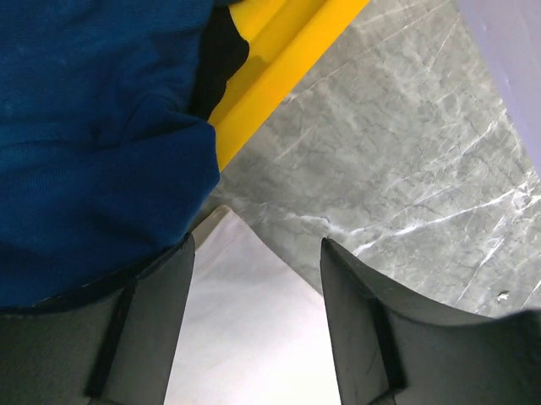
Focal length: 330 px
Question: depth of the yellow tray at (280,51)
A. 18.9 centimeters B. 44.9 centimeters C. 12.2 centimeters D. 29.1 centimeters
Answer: C

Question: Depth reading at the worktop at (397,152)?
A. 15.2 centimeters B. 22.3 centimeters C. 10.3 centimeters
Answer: B

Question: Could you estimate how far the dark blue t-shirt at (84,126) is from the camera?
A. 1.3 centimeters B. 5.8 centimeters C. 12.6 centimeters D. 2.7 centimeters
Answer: C

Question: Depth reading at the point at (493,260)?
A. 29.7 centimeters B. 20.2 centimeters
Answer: A

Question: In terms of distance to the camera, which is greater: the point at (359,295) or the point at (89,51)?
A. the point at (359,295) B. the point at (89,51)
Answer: B

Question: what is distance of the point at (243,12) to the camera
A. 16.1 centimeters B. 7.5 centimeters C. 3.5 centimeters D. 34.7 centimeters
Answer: A

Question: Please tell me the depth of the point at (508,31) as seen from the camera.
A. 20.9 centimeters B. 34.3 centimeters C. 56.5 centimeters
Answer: A

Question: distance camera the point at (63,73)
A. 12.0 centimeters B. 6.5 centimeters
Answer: A

